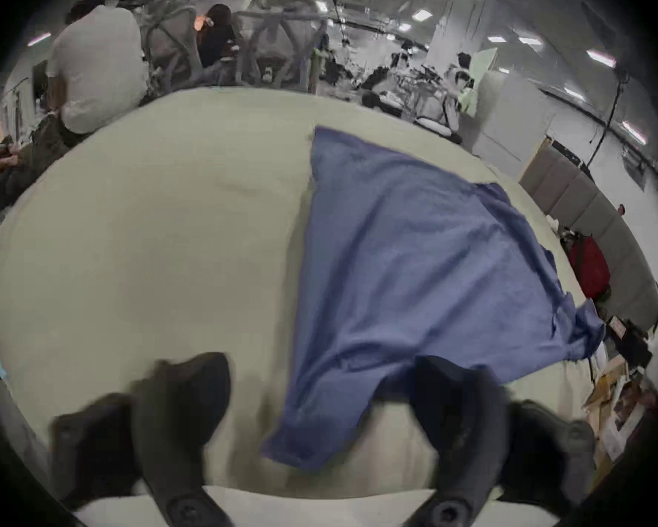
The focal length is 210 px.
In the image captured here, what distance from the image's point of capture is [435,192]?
31.3 centimetres

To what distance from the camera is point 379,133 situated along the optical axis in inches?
19.29

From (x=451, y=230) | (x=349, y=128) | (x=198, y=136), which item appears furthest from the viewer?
(x=349, y=128)

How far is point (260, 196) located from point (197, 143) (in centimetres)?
20.5

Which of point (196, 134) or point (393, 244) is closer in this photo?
point (393, 244)

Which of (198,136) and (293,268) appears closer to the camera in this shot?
(293,268)

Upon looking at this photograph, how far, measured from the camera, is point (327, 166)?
0.910 ft

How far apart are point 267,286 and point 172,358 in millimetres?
83

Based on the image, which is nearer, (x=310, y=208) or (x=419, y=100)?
(x=310, y=208)

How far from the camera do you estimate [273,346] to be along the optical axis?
0.12 metres

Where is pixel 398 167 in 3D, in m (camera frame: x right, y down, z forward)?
(0.122, -0.165, 0.331)

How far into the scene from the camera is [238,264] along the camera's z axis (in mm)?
154

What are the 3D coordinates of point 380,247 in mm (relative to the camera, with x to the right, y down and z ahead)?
(50, -15, 199)

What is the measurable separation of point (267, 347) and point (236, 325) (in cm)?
2.5

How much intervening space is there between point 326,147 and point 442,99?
3.12 metres

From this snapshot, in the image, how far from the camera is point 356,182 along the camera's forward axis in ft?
0.86

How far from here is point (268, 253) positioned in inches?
6.60

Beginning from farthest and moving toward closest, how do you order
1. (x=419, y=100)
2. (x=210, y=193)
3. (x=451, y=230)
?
1. (x=419, y=100)
2. (x=451, y=230)
3. (x=210, y=193)

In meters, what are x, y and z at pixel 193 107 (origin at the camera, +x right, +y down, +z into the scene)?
(-0.394, -0.461, 0.423)

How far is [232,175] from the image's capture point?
0.743 feet

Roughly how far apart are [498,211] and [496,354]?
1.173 feet

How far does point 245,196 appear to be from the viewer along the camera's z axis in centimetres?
20.7

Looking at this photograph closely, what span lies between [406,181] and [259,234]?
9.64 inches
